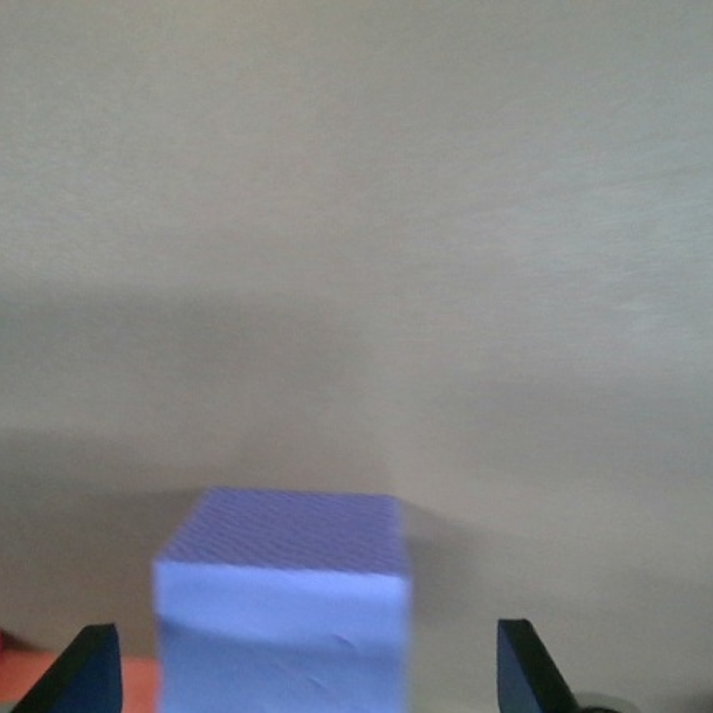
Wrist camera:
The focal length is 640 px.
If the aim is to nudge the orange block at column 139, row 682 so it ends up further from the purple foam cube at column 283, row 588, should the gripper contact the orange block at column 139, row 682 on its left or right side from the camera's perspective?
right

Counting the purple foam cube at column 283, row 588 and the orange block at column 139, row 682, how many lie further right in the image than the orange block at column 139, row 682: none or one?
one

